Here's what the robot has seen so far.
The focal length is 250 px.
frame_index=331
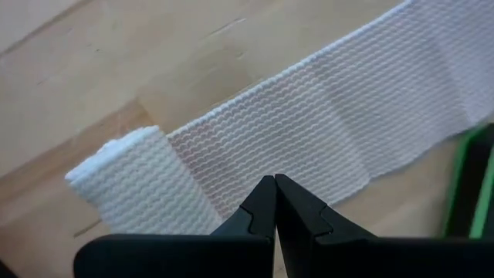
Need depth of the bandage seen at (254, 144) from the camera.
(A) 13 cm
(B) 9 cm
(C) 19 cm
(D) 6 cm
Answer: A
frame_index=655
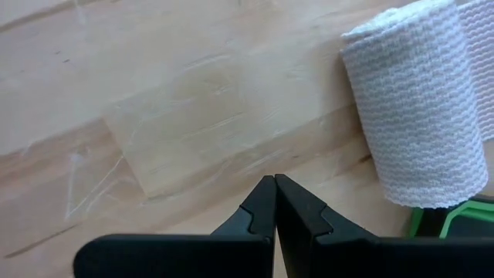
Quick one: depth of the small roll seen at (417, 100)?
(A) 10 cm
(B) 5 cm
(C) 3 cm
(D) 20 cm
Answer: A
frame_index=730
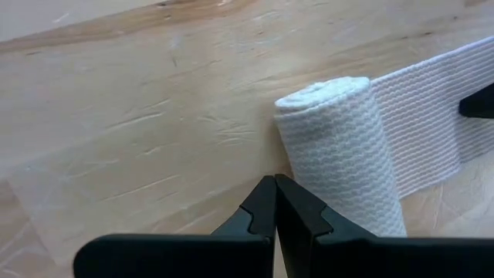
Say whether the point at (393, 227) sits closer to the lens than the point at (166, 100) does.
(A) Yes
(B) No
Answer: B
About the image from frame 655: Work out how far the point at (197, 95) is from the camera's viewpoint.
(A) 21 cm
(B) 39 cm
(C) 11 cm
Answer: C
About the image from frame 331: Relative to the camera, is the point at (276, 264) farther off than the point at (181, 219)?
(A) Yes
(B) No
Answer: A
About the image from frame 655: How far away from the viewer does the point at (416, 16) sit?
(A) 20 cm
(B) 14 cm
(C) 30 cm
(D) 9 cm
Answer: D
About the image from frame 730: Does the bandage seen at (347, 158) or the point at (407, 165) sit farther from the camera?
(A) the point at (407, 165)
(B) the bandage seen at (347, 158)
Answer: A
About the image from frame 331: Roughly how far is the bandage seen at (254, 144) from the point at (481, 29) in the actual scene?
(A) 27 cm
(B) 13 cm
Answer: B
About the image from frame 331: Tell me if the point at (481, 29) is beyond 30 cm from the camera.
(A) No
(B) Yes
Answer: A
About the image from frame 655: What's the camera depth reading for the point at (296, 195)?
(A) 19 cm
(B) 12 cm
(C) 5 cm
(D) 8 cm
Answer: D
